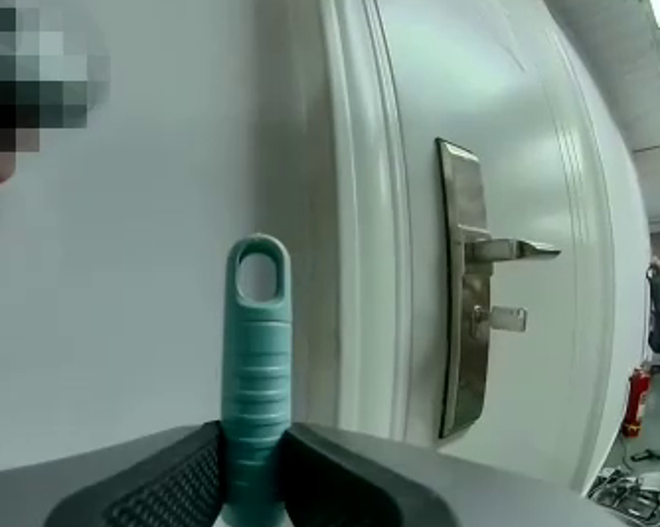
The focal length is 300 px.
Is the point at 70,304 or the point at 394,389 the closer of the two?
the point at 70,304

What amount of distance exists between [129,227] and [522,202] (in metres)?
0.54

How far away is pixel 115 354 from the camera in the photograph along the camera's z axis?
0.467 feet

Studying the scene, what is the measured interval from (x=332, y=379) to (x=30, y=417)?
0.21 m

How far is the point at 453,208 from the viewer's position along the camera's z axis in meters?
0.33

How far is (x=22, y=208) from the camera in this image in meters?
0.12

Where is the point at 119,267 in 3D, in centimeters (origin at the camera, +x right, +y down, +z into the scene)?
(-12.4, 0.2, 14.9)

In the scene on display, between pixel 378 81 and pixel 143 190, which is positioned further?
pixel 378 81

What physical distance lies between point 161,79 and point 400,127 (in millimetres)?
229

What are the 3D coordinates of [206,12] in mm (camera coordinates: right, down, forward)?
(-90, -212, 192)

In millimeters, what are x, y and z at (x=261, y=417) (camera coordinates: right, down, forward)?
(-21, 52, 91)

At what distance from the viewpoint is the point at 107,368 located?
138 millimetres

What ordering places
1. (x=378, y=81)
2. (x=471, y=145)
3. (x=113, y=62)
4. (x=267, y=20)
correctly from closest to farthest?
(x=113, y=62)
(x=267, y=20)
(x=378, y=81)
(x=471, y=145)

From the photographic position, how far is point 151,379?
153 millimetres

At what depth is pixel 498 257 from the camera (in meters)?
0.30

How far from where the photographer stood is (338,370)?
214mm

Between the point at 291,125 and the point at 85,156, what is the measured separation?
15.3cm

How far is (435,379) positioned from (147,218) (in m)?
0.31

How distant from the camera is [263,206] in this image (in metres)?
0.21

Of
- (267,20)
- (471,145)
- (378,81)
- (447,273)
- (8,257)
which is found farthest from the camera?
(471,145)

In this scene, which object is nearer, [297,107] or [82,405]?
[82,405]

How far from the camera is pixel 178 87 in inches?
6.97

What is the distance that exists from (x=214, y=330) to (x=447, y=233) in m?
0.26
